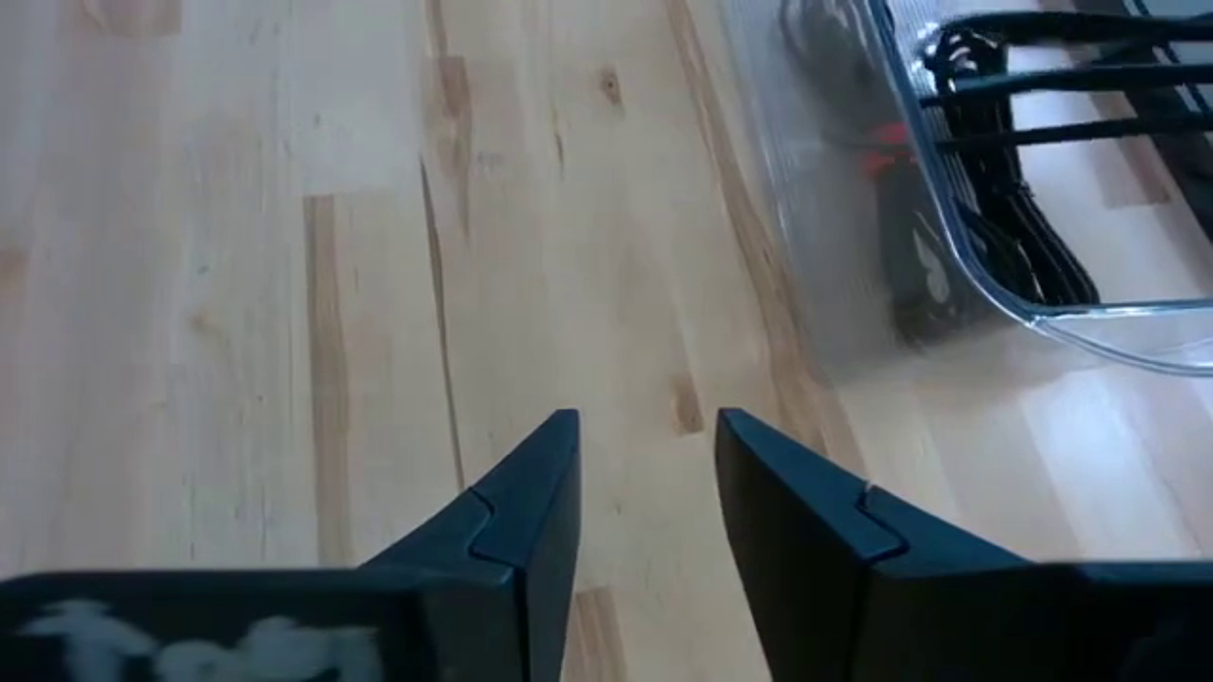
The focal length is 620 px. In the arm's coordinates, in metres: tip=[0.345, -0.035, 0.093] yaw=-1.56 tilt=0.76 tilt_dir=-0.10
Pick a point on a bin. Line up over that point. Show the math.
Bin: pixel (1062, 285)
Spot straight below the gripper: (605, 514)
Gap right in the picture ≈ 0.169 m
Gap up in the picture ≈ 0.083 m
Picture right, in the arm's axes = (cos(yaw), sin(yaw)) = (cos(-1.56), sin(-1.56)) = (0.011, -1.000)
Picture up, in the arm's axes = (-sin(yaw), cos(yaw)) = (1.000, 0.011)
Move = gap right × picture right + gap up × picture up = 0.169 × (0.011, -1.000) + 0.083 × (1.000, 0.011) = (0.085, -0.168) m
Goal = tip + move = (0.345, -0.035) + (0.085, -0.168) = (0.430, -0.203) m
Distance to move = √(0.085² + (-0.168)²) = 0.188 m
Lined up to begin with (within 0.02 m)? 0.188 ≥ 0.02, so no
